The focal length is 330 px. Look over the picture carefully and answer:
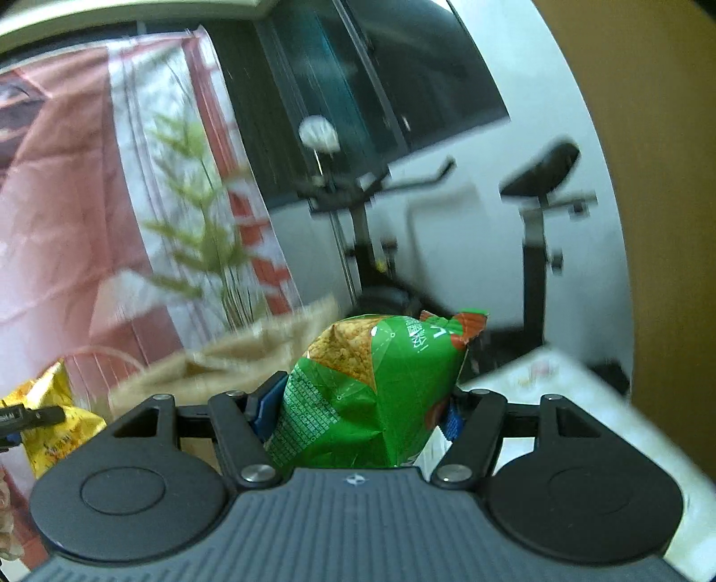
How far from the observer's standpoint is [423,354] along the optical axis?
0.336 ft

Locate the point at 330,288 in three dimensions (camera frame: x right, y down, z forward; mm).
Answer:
(-116, -27, 1530)

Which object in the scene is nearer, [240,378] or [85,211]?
[240,378]

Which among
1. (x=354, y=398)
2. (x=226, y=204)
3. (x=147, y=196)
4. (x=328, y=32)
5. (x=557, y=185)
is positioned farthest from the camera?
(x=328, y=32)

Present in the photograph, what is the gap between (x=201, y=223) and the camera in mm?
833

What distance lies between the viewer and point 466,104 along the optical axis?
1.057 metres

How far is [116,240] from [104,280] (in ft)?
0.347

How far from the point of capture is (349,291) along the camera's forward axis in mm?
1553

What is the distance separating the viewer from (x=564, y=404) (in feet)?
0.258

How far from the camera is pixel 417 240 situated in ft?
4.271

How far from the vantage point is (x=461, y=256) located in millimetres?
1188

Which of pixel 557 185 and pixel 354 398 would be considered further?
pixel 557 185

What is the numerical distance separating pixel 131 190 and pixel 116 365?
1.464ft

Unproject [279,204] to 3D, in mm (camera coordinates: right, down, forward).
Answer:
(-352, -406, 1461)

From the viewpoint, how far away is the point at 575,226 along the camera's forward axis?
860 mm

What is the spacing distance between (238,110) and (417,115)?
0.905 m

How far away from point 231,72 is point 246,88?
14.2 centimetres

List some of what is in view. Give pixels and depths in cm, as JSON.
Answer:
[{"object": "green snack bag", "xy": [376, 390], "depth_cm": 10.0}]
